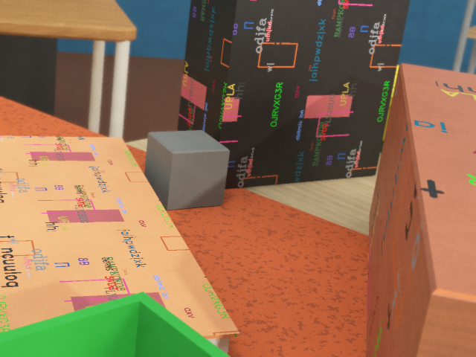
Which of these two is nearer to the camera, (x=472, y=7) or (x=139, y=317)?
(x=139, y=317)

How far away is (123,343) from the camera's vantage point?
16.3 centimetres

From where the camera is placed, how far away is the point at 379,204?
28.0 cm

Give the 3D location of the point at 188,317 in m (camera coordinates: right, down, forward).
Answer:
(-0.013, 0.037, 0.211)

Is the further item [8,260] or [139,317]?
[8,260]

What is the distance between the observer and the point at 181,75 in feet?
10.746

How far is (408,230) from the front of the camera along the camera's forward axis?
176mm

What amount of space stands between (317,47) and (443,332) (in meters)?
0.219

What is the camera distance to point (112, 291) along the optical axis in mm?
219

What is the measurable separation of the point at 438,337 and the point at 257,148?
0.697 feet

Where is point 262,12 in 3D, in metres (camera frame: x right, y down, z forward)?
(0.010, -0.066, 0.315)

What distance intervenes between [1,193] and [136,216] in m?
0.047

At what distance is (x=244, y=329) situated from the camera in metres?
0.234

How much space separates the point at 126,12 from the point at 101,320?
11.074ft

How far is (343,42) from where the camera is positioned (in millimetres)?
340

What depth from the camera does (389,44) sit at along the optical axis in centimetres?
35.3

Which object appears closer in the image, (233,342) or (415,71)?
(233,342)
